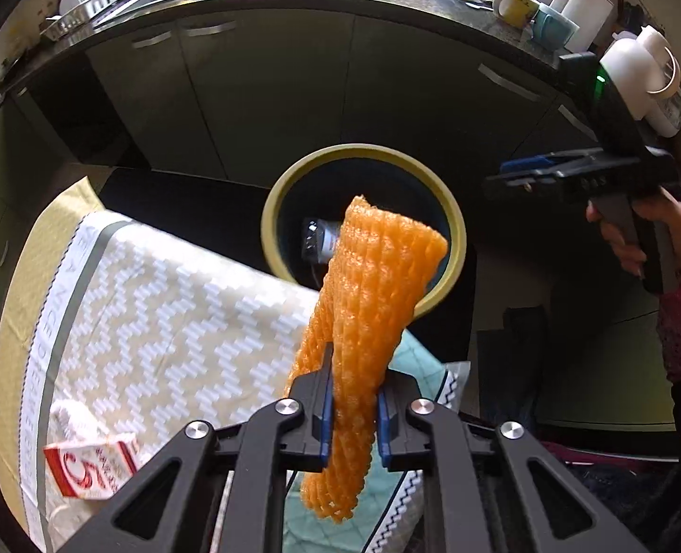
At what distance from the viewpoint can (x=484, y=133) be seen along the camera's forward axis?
0.528 metres

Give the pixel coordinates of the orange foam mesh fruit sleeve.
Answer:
(369, 330)

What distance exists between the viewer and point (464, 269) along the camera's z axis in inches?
40.28

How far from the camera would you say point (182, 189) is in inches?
39.86

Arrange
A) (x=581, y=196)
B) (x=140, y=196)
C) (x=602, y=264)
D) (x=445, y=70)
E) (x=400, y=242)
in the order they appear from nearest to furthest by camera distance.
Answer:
(x=400, y=242), (x=581, y=196), (x=445, y=70), (x=602, y=264), (x=140, y=196)

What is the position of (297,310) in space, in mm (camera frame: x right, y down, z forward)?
(-35, 28, 233)

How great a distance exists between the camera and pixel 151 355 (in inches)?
8.26

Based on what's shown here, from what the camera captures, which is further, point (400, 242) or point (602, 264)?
point (602, 264)

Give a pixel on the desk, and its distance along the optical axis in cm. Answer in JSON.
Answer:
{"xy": [143, 301], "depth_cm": 22.4}

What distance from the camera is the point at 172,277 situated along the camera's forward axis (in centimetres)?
23.3

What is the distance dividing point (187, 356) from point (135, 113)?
941 mm

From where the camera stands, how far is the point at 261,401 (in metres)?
0.208

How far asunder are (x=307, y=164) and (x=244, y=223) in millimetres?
706

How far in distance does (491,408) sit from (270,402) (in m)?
0.938

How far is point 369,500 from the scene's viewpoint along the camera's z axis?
185mm

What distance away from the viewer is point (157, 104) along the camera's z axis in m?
0.633

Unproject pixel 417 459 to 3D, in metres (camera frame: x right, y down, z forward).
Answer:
(0.019, 0.047, 0.062)

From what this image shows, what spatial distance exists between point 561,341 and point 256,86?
129.3 cm

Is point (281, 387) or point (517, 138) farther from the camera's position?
point (517, 138)
